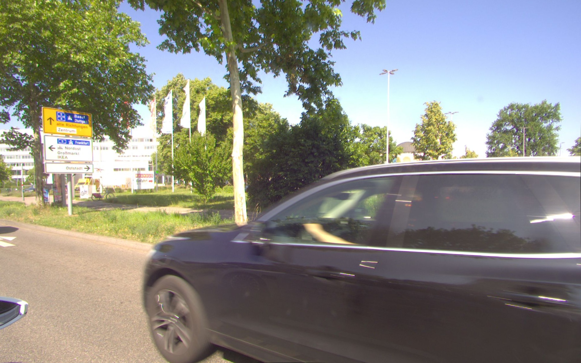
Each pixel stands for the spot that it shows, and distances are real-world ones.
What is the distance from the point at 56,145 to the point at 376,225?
1615 cm

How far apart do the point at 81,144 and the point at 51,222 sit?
4.67 metres

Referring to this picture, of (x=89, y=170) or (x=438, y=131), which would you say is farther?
(x=438, y=131)

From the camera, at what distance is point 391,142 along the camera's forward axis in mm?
34530

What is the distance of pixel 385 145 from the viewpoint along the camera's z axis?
34094mm

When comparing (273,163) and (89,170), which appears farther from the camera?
(273,163)

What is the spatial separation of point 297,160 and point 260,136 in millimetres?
13255

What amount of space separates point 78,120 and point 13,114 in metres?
4.81

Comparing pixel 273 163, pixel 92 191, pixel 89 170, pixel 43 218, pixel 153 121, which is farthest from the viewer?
pixel 153 121

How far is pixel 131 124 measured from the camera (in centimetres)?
1587

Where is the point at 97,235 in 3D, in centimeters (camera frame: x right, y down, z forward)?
(-568, 137, 871)

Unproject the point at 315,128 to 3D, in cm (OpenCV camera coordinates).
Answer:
(116, -266, 1409)

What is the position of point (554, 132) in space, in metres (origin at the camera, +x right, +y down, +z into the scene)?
(70.87, -14.21, 79.90)

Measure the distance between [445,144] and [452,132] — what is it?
1.25 metres

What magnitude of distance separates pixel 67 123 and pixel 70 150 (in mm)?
1236

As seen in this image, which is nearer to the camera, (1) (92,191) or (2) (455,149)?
(2) (455,149)

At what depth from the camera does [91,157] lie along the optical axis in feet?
49.4

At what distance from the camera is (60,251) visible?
711 cm

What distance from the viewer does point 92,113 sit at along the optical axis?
1704 cm

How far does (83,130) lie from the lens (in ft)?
48.5

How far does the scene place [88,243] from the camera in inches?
323

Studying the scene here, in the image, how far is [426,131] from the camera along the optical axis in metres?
19.5

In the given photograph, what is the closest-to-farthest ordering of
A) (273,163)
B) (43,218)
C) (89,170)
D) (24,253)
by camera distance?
(24,253), (43,218), (89,170), (273,163)
